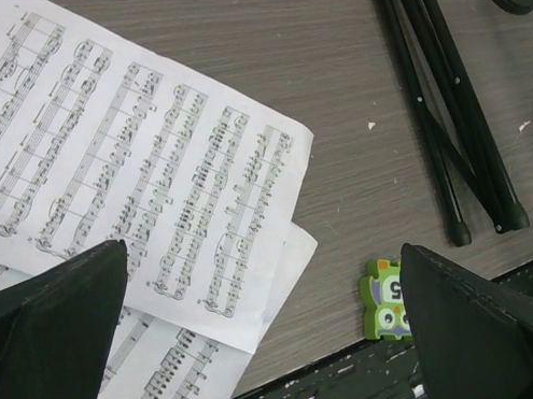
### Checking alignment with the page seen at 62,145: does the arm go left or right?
Left.

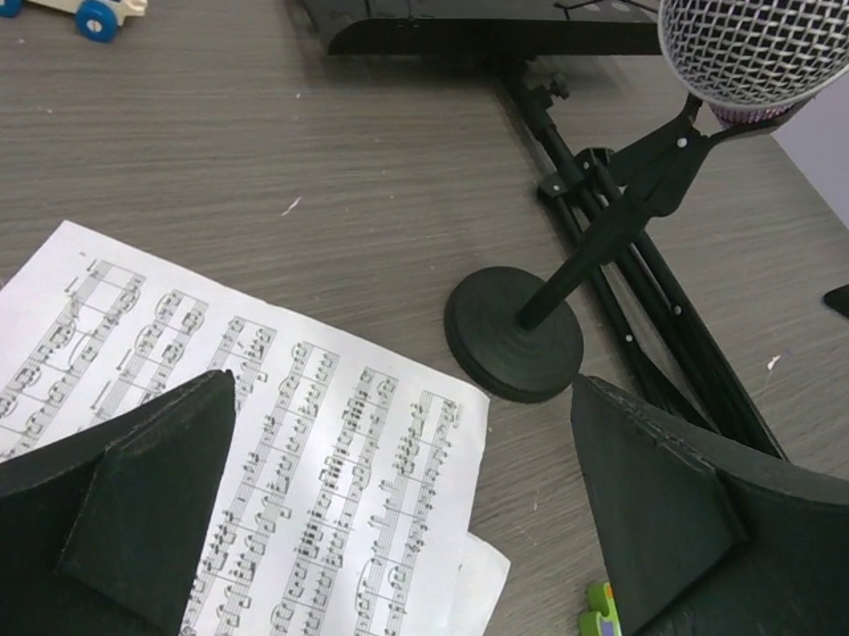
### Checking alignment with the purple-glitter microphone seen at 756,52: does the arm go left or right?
Right.

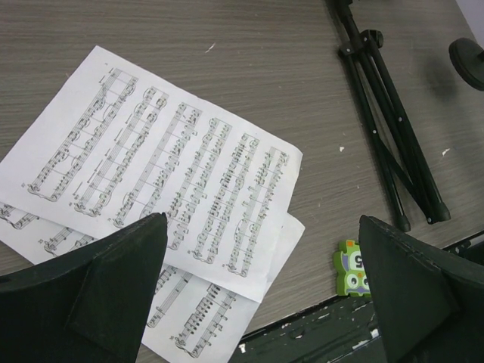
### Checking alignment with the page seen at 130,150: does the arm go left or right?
Left.

